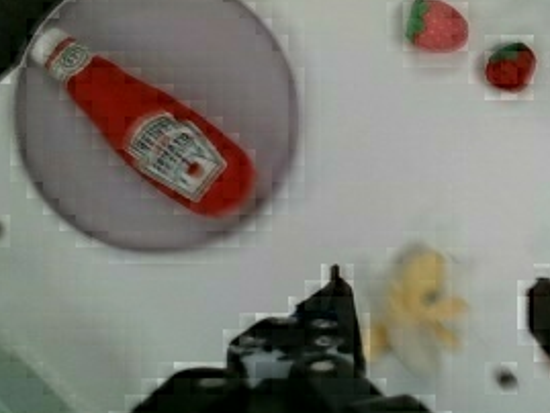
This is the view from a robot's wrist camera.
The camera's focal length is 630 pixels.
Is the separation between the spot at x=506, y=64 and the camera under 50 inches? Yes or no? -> yes
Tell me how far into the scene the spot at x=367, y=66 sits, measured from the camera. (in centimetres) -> approx. 57.0 centimetres
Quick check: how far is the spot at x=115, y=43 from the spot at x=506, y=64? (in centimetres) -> approx. 35.1 centimetres
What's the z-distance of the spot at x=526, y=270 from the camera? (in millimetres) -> approx. 558 millimetres
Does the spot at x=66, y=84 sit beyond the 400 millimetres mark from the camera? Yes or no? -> yes
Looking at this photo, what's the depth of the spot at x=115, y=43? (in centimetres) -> approx. 57.1 centimetres
